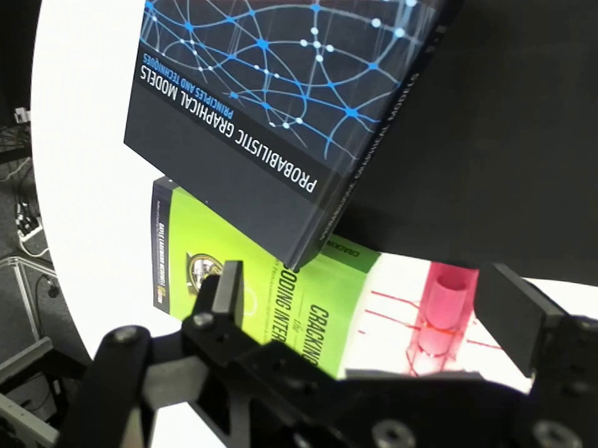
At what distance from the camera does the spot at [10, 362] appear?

Somewhere near 92.5 in.

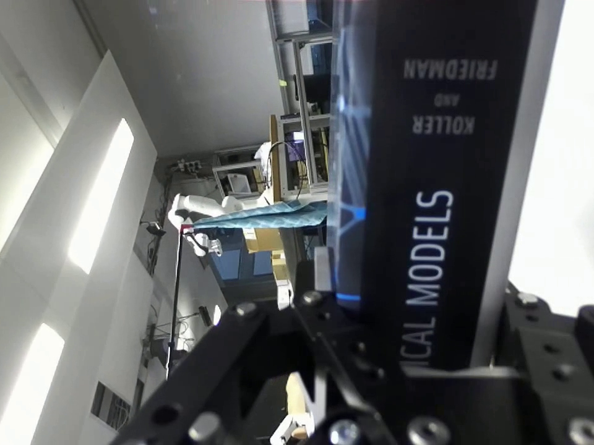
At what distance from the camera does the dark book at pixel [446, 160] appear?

Somewhere near 4.0 in.

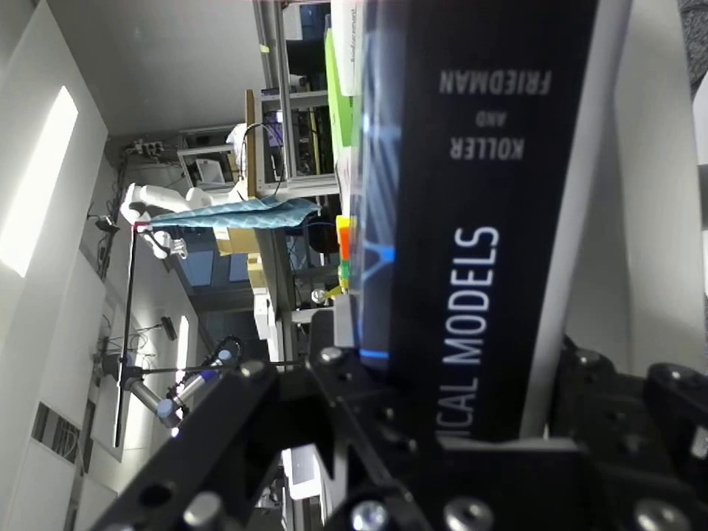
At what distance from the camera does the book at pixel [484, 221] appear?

Somewhere near 4.2 in.

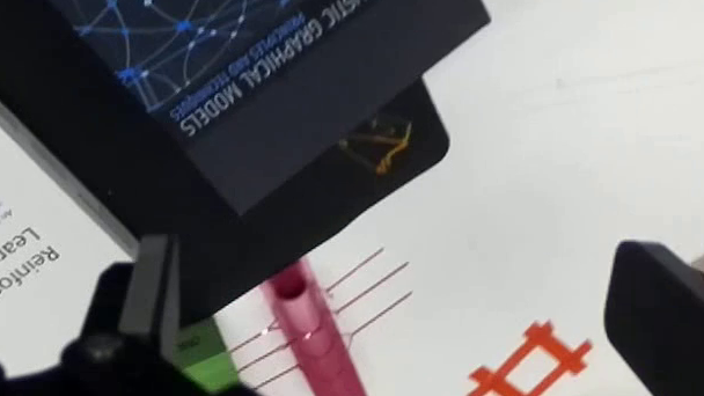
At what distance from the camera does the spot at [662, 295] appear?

Somewhere near 6.1 in.

